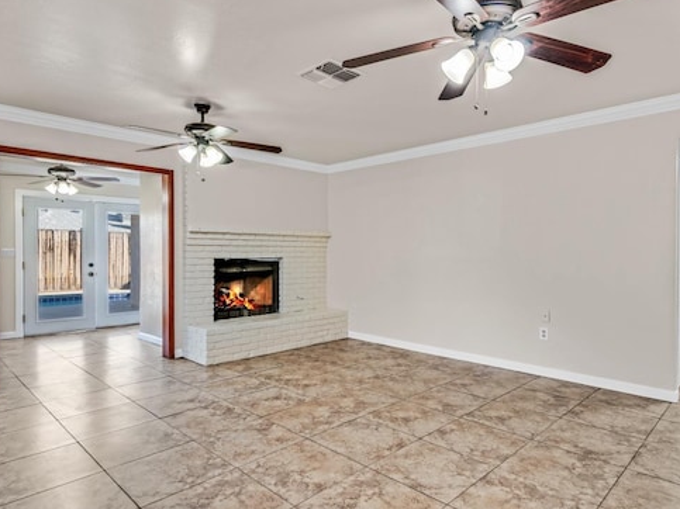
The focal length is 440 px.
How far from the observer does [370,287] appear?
608 cm

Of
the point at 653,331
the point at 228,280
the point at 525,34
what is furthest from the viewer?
the point at 228,280

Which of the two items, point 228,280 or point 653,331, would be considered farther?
point 228,280

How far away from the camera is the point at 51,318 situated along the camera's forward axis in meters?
6.94

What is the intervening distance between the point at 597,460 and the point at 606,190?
8.03 ft

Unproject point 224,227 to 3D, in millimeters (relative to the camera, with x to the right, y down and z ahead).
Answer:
(-1415, -337, 5473)

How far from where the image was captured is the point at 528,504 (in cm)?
223

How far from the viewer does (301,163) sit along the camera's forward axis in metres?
6.29

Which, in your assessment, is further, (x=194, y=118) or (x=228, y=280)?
(x=228, y=280)

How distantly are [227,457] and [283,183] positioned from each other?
4.08m

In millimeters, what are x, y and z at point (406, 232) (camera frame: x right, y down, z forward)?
(848, -278, 5661)

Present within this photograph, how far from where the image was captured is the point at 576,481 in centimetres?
244

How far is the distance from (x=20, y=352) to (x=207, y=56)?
483cm

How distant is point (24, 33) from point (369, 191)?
13.7 ft

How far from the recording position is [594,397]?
3807 mm

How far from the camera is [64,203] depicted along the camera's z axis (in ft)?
23.2

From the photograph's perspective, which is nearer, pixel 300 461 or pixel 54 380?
pixel 300 461

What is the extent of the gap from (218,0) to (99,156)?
117 inches

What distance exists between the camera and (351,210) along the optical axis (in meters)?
6.35

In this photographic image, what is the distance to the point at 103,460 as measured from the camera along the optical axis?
8.87 feet

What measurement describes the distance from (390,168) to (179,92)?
9.77 ft

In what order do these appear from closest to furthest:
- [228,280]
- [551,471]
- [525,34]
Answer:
1. [525,34]
2. [551,471]
3. [228,280]

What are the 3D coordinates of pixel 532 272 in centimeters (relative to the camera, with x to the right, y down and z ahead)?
(197, 18, 452)
